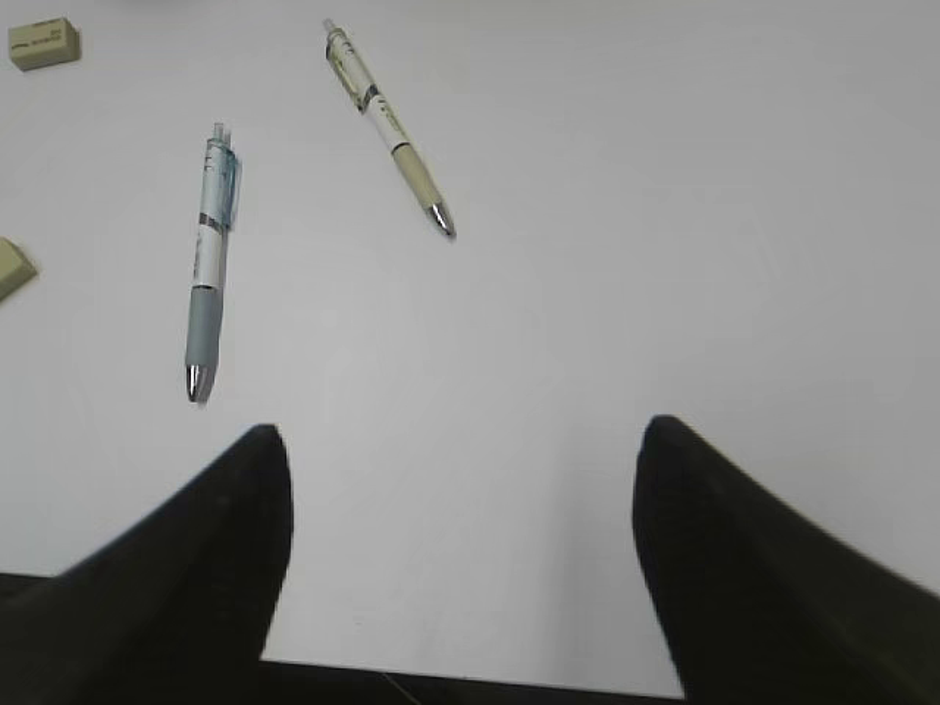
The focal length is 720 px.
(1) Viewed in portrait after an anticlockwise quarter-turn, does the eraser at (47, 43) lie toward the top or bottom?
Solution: bottom
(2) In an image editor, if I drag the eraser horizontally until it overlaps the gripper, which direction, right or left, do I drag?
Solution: right
